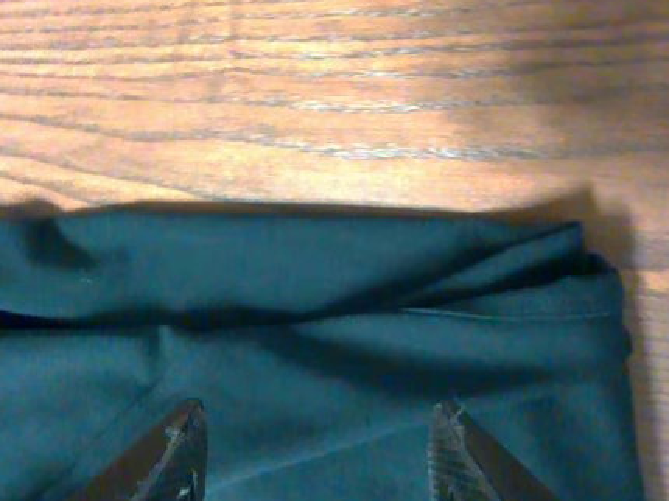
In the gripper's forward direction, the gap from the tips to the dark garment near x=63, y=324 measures 134 mm.
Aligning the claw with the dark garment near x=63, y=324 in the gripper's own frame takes 125 mm to the left and 61 mm down.
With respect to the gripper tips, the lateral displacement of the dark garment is 125 mm to the left.
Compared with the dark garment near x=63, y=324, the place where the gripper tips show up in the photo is lower.
